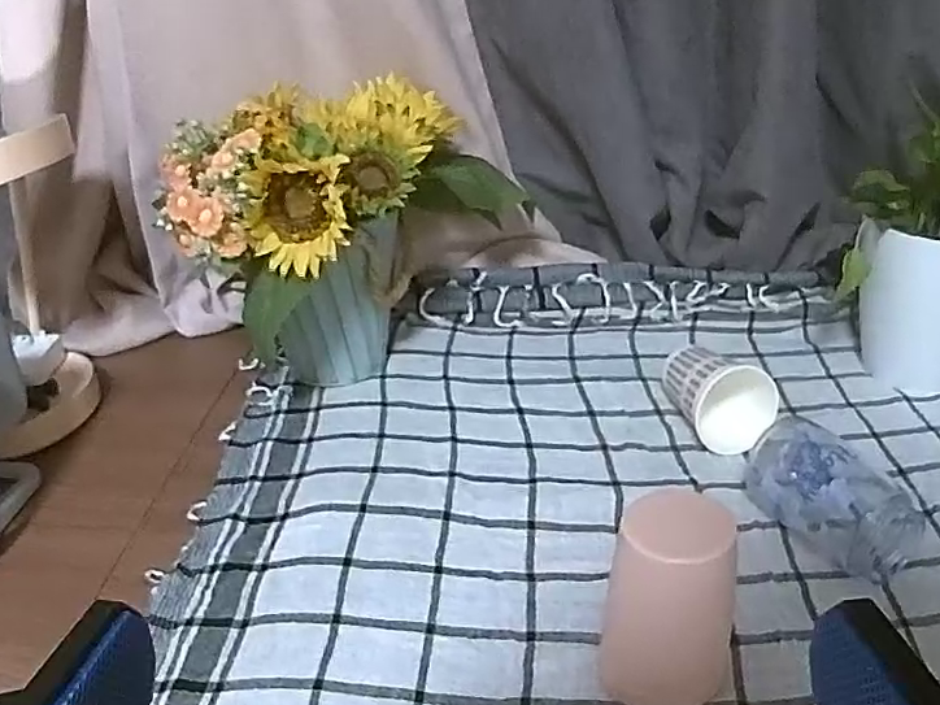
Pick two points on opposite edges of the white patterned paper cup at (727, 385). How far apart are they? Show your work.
True span ~ 6.6 cm
Edge pixels: (690, 423), (751, 362)
Span in pixels = sqrt((751 - 690)**2 + (423 - 362)**2) = 86 px
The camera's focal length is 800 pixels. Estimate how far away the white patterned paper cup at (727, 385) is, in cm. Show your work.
Distance = focal length * true span / span in pixels = 800 * 6.6 / 86 = 61.4 cm
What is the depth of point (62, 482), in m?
0.611
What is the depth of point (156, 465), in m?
0.632
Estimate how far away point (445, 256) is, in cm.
83.0
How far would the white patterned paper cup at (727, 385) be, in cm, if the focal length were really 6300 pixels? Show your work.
Distance = focal length * true span / span in pixels = 6300 * 6.6 / 86 = 483.5 cm
